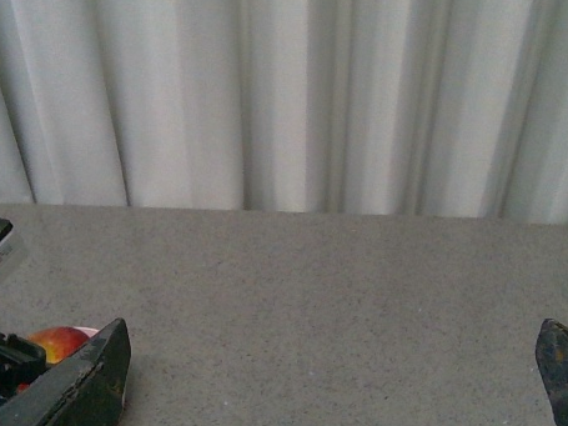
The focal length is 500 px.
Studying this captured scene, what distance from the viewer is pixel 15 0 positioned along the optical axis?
585 mm

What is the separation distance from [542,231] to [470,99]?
0.213m

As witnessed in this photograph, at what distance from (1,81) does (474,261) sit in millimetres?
676

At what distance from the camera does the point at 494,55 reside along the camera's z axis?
632mm

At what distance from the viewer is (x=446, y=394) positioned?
44.7cm

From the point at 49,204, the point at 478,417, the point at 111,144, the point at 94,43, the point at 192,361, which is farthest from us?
the point at 49,204

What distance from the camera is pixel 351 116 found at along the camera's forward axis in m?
0.702

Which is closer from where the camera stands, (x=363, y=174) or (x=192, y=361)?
(x=192, y=361)

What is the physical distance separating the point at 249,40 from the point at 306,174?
7.79 inches

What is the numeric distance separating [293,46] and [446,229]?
32.7 cm

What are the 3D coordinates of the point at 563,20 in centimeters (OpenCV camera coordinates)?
(35.4, -24.4, 62.9)

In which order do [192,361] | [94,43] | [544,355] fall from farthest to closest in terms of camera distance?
[94,43]
[192,361]
[544,355]

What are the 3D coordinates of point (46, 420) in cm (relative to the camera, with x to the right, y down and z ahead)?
(-3.4, 3.0, 7.0)

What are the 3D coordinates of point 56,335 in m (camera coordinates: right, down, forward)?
(-0.182, 0.098, 0.394)

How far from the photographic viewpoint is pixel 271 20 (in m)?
0.624

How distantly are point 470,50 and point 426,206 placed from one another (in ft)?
0.784

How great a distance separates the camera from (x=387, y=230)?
2.295 feet

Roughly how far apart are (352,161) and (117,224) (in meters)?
0.351

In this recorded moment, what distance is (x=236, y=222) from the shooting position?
71.4 centimetres

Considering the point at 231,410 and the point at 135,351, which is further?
the point at 135,351

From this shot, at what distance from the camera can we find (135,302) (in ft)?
1.836

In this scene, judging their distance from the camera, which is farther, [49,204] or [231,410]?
[49,204]

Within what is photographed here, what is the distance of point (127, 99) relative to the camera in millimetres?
675
